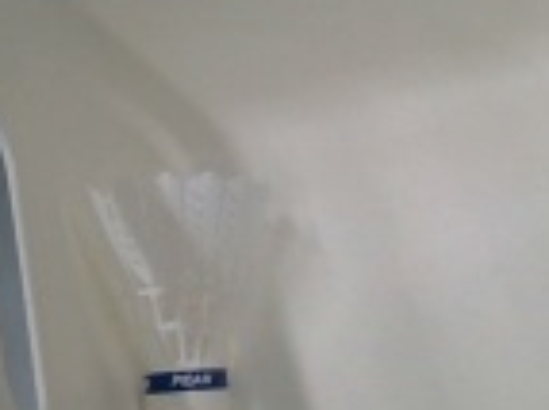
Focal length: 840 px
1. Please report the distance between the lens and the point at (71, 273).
approximately 9.0 inches
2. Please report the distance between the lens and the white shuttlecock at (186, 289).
approximately 10.8 inches
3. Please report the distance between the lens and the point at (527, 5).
approximately 11.9 inches
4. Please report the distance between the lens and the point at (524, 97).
approximately 12.5 inches
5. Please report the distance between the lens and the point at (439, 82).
approximately 12.5 inches
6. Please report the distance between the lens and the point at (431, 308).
approximately 11.0 inches
